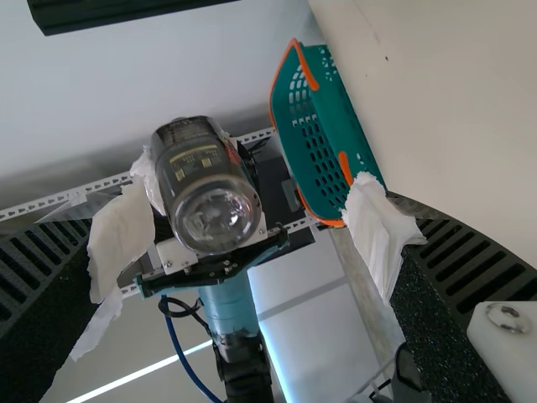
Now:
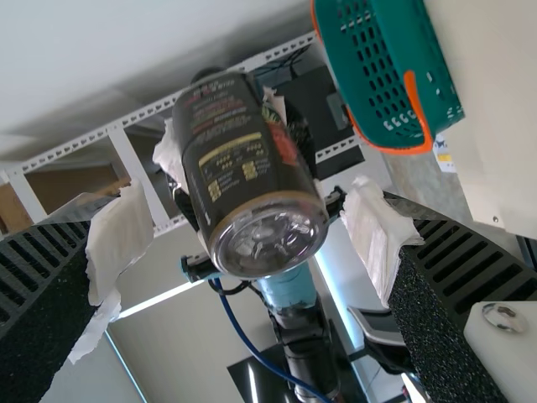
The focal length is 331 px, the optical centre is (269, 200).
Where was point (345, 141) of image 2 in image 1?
[297, 222]
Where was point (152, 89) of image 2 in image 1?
[120, 163]
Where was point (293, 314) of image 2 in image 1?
[235, 343]
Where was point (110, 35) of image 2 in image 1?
[92, 109]
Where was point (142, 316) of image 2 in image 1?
out of view
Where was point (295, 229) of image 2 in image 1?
[237, 212]
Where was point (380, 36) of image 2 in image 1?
[322, 129]
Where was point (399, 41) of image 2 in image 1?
[335, 130]
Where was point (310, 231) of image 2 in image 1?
[251, 214]
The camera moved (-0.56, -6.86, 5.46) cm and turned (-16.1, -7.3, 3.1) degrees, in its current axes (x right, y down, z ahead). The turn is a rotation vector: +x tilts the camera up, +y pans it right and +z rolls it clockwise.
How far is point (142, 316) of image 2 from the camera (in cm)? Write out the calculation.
Match in image 1: out of view, so can't triangulate
Depth by eye ≈ 275.8 cm
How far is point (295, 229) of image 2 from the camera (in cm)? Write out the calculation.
Match in image 1: (237, 212)
Lens distortion: small
With the camera's turn undone = (237, 212) rotated by (16.1, 7.3, -3.1) degrees = (277, 118)
Parallax in y = 118 - 229 = -111 px
Pixels from centre = 118 - 200 = -82 px
Depth = (focal length × move down - pixels from centre × move ahead) / parallax = (331 × (-6.86) - (-82) × 5.46) / (-111) = (-2270.66 - (-447.72)) / (-111) = -1822.94 / (-111) = 16.4 cm
